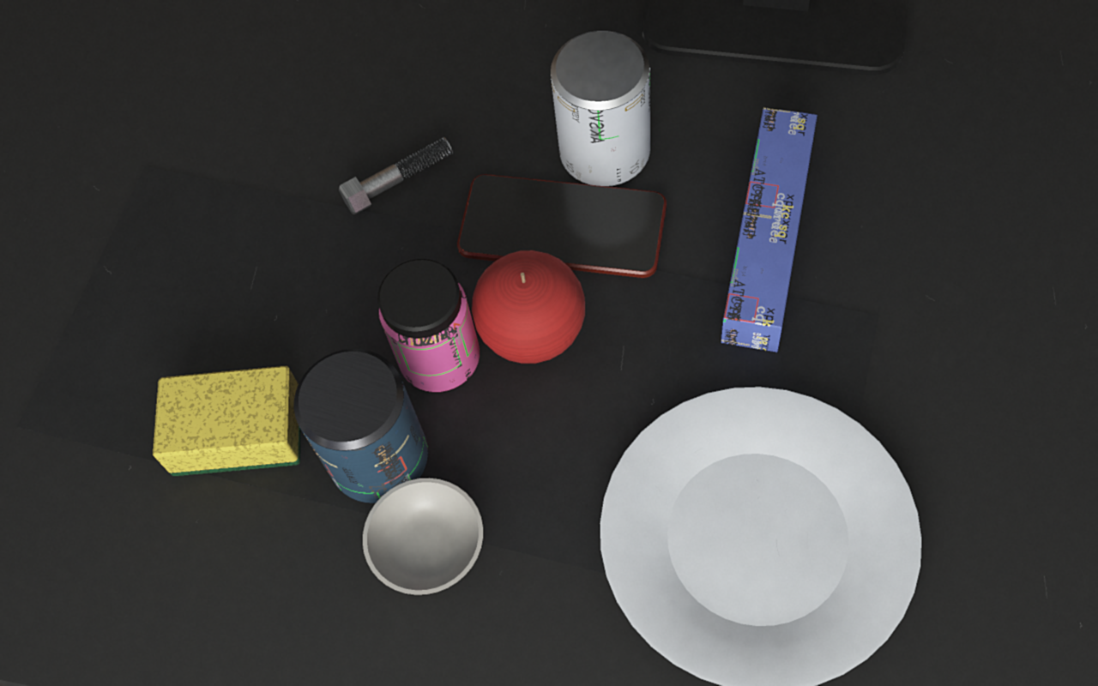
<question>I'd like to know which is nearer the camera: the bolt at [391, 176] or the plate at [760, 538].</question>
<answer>the plate</answer>
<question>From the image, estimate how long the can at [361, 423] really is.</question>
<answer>107 mm</answer>
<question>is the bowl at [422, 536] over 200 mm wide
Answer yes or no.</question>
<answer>no</answer>
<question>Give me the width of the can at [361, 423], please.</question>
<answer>71 mm</answer>
